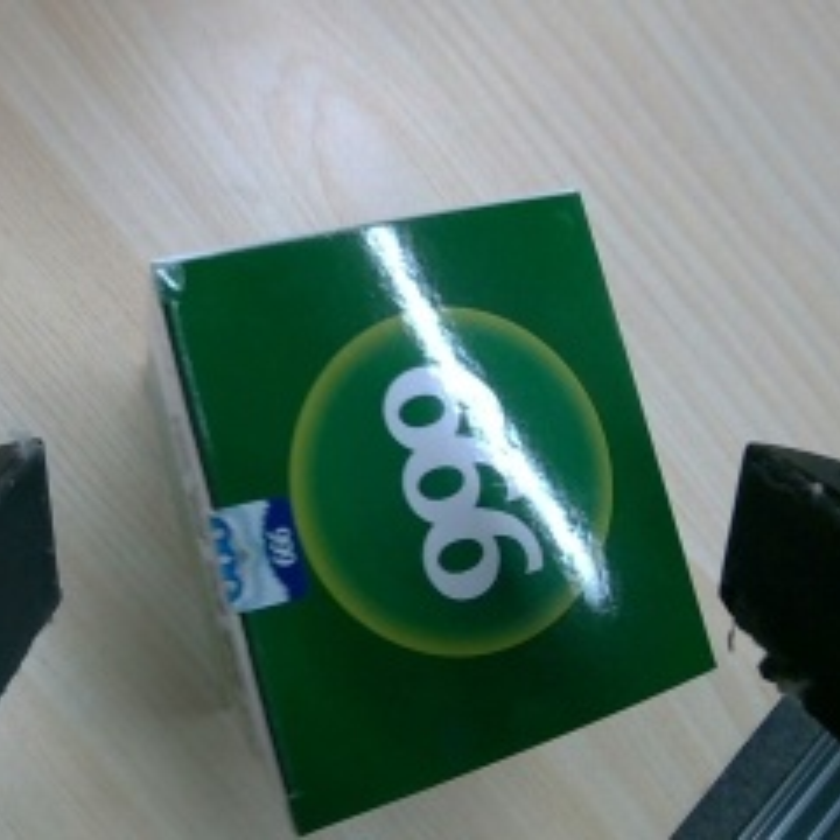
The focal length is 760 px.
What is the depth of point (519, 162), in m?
0.217
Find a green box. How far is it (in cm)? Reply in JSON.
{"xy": [425, 481], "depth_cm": 11.6}
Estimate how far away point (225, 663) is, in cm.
18.0
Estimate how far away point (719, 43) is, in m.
0.241
